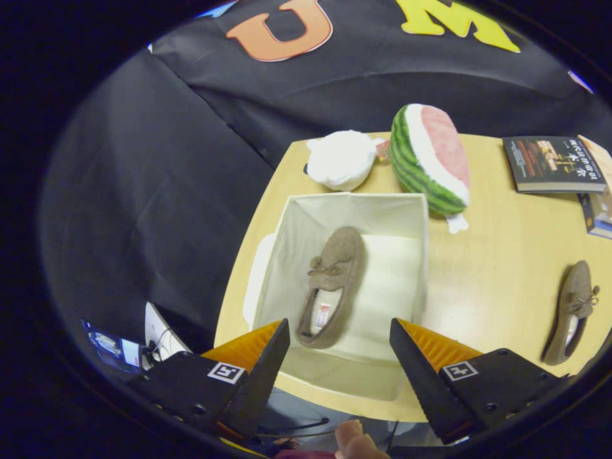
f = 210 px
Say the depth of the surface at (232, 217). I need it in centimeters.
91.5 centimetres
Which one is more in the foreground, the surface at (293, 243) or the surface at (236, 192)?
the surface at (293, 243)
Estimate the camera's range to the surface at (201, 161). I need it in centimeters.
71.4 centimetres
